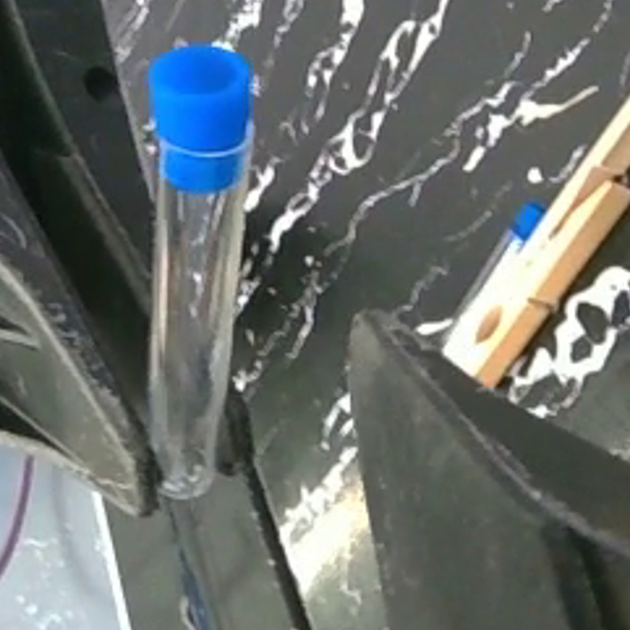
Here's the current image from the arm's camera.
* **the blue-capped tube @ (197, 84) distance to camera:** 125 mm
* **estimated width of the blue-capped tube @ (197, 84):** 12 mm
